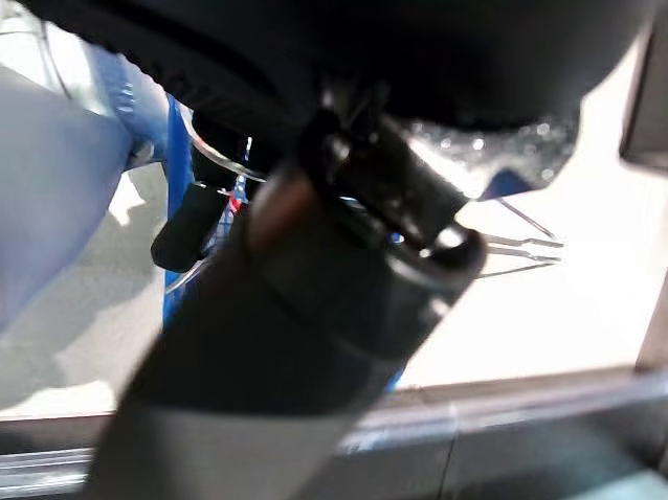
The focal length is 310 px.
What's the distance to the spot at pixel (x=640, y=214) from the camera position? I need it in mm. 789 mm
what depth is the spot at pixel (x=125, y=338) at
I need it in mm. 497 mm
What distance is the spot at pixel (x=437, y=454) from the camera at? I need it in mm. 583 mm
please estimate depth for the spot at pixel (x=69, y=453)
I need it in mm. 419 mm
